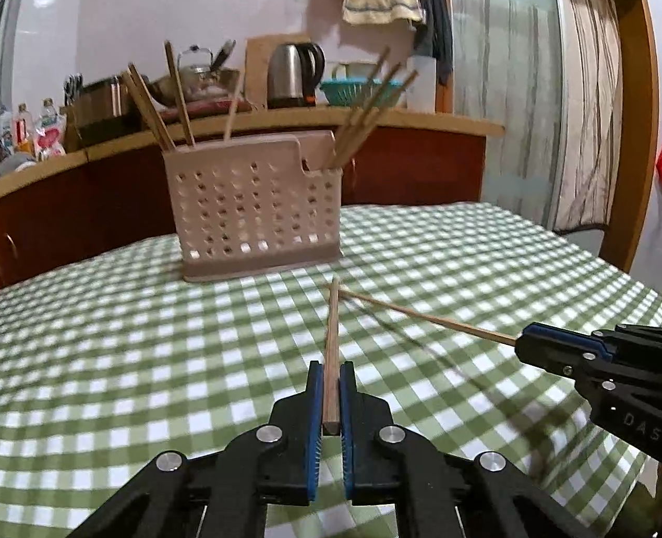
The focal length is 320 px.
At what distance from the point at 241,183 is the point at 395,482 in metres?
0.297

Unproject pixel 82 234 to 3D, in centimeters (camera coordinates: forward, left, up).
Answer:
(71.4, 70.9, 11.5)

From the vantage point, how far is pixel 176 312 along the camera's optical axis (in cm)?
28.5

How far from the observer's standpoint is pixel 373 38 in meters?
1.038

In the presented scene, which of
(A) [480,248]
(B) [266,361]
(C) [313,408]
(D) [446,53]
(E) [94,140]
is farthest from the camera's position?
(D) [446,53]

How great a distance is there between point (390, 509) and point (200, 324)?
217mm

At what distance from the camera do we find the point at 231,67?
1089mm

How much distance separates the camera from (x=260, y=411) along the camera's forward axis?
18.2 centimetres

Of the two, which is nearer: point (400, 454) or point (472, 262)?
point (400, 454)

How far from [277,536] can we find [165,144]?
323 millimetres

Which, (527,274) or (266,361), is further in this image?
(527,274)

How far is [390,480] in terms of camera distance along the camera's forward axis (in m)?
0.062

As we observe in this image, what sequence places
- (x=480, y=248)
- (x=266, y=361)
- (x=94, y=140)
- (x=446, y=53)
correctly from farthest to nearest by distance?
1. (x=446, y=53)
2. (x=94, y=140)
3. (x=480, y=248)
4. (x=266, y=361)

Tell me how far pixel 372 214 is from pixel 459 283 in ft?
0.823

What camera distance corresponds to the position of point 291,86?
0.830 metres

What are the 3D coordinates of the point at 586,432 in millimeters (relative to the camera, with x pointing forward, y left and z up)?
(144, -174, -106)

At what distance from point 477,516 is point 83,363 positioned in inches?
11.70

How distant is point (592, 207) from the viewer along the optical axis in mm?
1564

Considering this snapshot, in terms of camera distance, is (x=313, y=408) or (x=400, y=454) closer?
(x=400, y=454)

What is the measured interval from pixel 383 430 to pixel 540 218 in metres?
1.947

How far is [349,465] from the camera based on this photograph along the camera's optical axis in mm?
67

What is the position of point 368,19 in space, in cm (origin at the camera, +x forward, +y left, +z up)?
(94.6, -14.0, 95.4)

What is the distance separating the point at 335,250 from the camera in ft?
1.231
